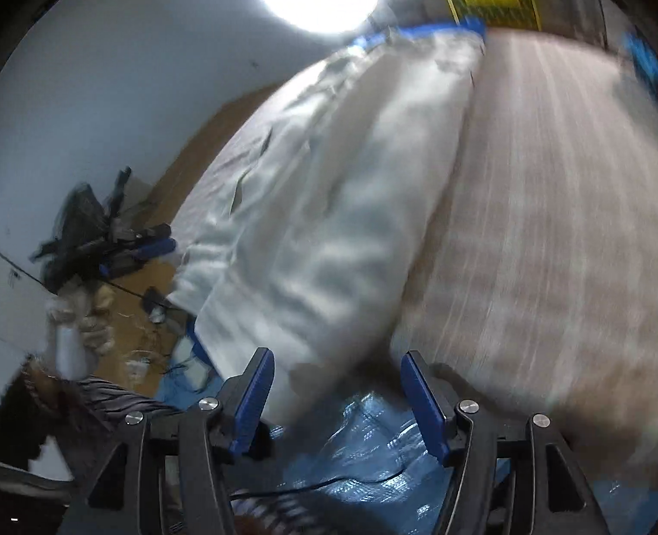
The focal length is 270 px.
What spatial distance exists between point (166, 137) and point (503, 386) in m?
2.598

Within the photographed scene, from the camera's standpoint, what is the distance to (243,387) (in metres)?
0.086

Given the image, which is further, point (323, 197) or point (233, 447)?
point (323, 197)

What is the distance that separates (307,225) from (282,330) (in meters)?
0.077

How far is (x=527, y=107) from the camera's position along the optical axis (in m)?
0.159

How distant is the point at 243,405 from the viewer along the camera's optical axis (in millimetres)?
76

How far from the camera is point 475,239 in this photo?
5.33 inches

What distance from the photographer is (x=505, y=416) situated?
86 millimetres

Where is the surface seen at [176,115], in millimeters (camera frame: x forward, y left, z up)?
(1779, 1329, 1352)

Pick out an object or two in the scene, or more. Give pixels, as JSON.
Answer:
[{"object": "blue plastic sheet", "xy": [375, 450]}]

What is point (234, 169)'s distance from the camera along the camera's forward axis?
409 millimetres

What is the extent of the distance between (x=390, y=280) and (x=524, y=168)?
127mm

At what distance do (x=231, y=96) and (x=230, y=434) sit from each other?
272.5 cm

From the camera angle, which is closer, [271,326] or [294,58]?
[271,326]

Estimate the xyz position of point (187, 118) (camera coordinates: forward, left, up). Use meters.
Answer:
(1.869, 1.254, 1.343)

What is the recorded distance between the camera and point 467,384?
0.102 meters

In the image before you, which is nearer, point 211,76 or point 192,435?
point 192,435

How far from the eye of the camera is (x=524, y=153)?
142 millimetres
